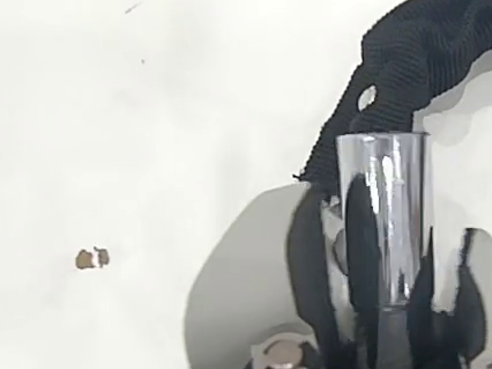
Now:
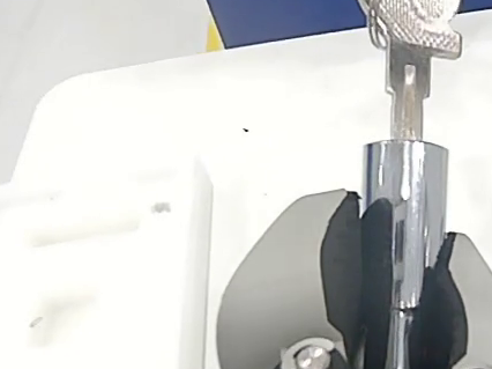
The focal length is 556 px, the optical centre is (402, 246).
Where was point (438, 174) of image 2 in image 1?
moved
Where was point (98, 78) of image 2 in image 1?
out of view
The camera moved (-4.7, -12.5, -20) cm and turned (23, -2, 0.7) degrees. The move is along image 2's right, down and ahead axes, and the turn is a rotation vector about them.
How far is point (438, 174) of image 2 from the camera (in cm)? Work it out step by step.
Same point in image 1: it moved, so can't triangulate
Estimated depth ≈ 12.3 cm
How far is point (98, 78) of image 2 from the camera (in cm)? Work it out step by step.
Same point in image 1: out of view, so can't triangulate
Estimated depth ≈ 62.5 cm
